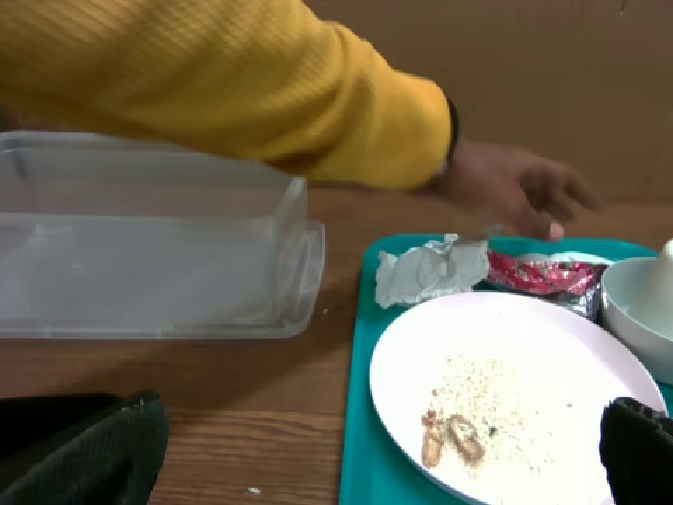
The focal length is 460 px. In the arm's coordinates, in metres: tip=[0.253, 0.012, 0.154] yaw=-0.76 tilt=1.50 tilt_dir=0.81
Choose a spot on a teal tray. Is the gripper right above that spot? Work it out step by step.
Teal tray: pixel (383, 481)
Where the gripper would land: below the picture
Offset right in the picture: about 0.006 m
Offset up in the picture: about 0.091 m
Picture right, in the arm's axes = (cos(yaw), sin(yaw)) = (cos(-0.76), sin(-0.76)) = (0.725, -0.689)
Picture up, in the arm's axes = (-sin(yaw), cos(yaw)) = (0.689, 0.725)
Move = offset right * picture right + offset up * picture up = 0.006 * (0.725, -0.689) + 0.091 * (0.689, 0.725) = (0.067, 0.062) m
Goal = tip + move = (0.253, 0.012) + (0.067, 0.062) = (0.320, 0.074) m
Distance to move = sqrt(0.067^2 + 0.062^2) = 0.091 m
Lined up (within 0.02 m)? 0.091 >= 0.02, so no
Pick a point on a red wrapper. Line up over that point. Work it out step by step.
Red wrapper: pixel (558, 281)
Where the gripper would land: below the picture
Offset right in the picture: about 0.145 m
Offset up in the picture: about 0.245 m
Picture right, in the arm's axes = (cos(yaw), sin(yaw)) = (cos(-0.76), sin(-0.76)) = (0.725, -0.689)
Picture up, in the arm's axes = (-sin(yaw), cos(yaw)) = (0.689, 0.725)
Move = offset right * picture right + offset up * picture up = 0.145 * (0.725, -0.689) + 0.245 * (0.689, 0.725) = (0.274, 0.078) m
Goal = tip + move = (0.253, 0.012) + (0.274, 0.078) = (0.527, 0.090) m
Distance to move = sqrt(0.274^2 + 0.078^2) = 0.285 m
Already lined up (within 0.02 m)? 0.285 >= 0.02, so no
